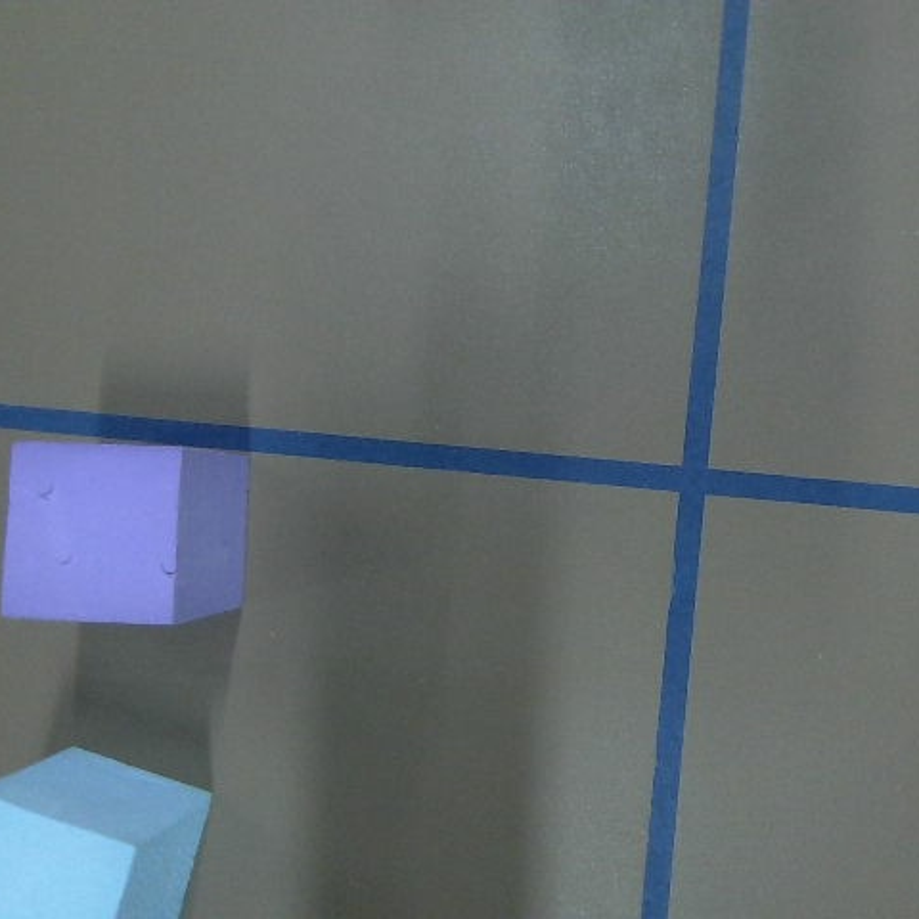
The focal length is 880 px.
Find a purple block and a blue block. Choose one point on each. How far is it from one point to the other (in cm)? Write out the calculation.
Purple block: pixel (123, 535), depth ≈ 30.0 cm
Blue block: pixel (77, 837), depth ≈ 29.5 cm
Gap in the image plane ≈ 10.2 cm
Depth gap = 30.0 - 29.5 = 0.5 cm
Distance = sqrt(gap in the image plane^2 + depth gap^2) = sqrt(10.2^2 + 0.5^2) = 10.2 cm
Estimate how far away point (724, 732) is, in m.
0.342
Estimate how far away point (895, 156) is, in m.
0.351
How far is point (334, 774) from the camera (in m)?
0.351
